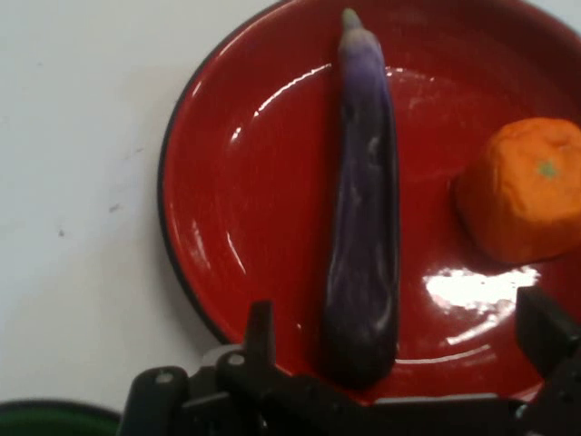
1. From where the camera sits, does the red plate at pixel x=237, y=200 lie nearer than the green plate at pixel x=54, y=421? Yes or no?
no
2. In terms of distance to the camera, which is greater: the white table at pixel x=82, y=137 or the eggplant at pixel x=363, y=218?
Looks like the white table.
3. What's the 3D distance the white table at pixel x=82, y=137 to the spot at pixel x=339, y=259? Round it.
Best guess: 0.17 metres.
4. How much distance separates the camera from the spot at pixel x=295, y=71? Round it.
That's 0.33 metres.
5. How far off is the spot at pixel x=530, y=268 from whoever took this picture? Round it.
Close to 0.28 metres.
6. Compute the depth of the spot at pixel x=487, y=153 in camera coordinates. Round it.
Roughly 0.26 metres.
